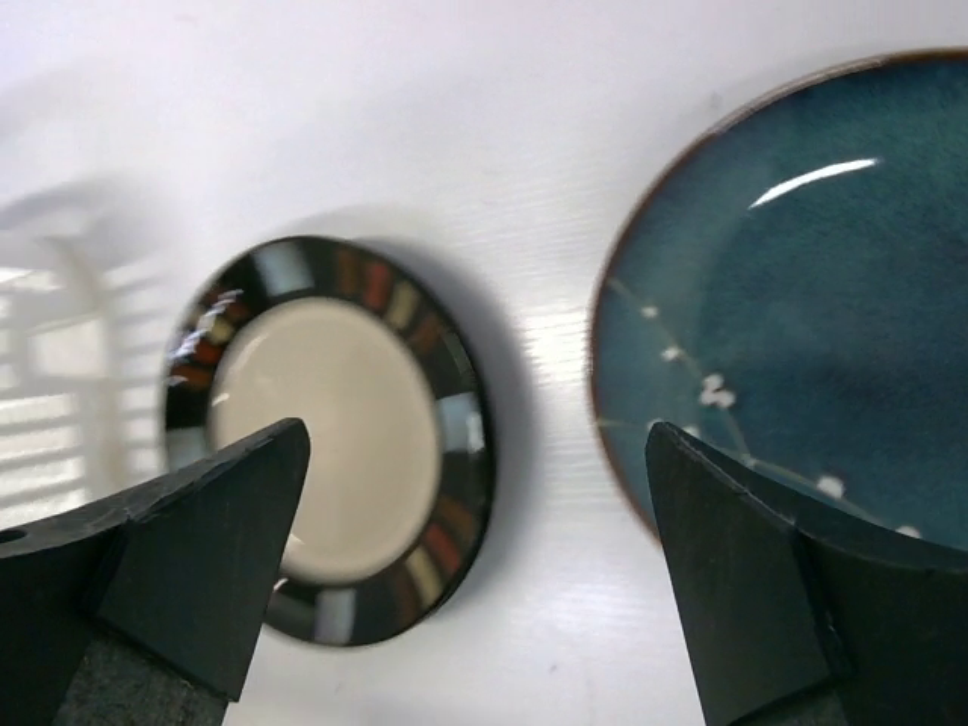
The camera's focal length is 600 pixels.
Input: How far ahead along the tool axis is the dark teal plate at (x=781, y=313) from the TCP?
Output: 9.1cm
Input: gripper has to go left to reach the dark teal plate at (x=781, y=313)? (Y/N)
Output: N
